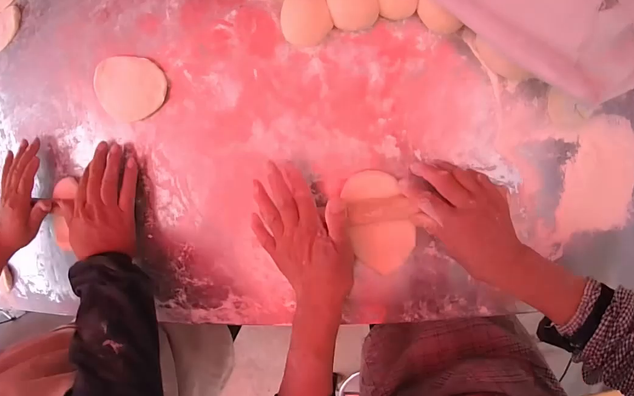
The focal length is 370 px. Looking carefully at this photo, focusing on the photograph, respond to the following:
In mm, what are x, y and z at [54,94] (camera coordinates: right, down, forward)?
(-424, -182, 478)

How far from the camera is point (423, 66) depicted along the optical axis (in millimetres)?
396

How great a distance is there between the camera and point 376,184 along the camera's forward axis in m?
0.408

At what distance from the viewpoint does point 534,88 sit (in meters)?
0.375

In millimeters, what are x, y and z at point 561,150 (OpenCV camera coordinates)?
(292, -66, 375)

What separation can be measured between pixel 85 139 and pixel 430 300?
54.3cm

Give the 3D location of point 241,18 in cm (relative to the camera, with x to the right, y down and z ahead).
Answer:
(-9.3, -22.4, 41.8)

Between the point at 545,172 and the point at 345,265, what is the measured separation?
0.264 m

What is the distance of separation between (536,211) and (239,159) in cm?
36.6

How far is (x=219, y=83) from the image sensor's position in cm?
43.5

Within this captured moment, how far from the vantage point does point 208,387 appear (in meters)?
0.671

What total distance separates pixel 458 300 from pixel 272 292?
0.777 ft

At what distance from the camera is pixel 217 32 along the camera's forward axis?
1.390 feet

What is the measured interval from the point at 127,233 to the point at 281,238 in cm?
21.8

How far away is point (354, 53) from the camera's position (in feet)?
1.321

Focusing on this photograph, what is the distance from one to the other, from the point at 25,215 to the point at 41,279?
0.178 metres

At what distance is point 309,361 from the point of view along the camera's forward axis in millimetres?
342

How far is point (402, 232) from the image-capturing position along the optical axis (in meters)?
0.415
